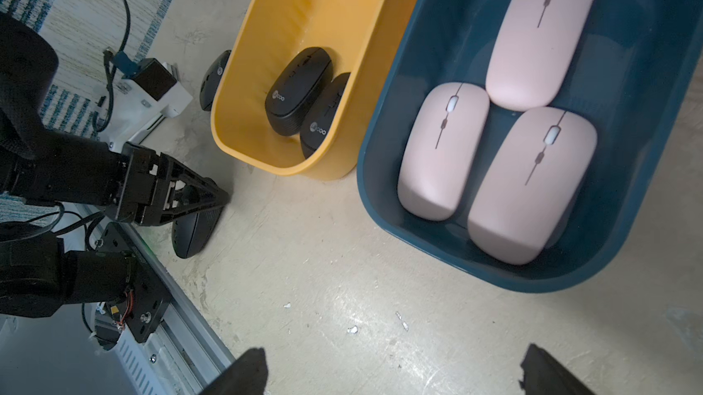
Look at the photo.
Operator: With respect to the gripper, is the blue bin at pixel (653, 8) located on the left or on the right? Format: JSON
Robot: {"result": "right"}
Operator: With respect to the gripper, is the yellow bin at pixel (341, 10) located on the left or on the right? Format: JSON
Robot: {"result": "left"}
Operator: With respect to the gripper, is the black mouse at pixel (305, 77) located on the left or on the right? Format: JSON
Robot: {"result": "left"}
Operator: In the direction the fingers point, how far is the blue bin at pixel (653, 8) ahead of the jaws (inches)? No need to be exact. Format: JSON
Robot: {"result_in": 7}
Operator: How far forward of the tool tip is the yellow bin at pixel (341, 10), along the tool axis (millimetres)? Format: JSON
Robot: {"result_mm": 327}
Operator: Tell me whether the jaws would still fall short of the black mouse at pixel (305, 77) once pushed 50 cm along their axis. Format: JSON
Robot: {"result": false}
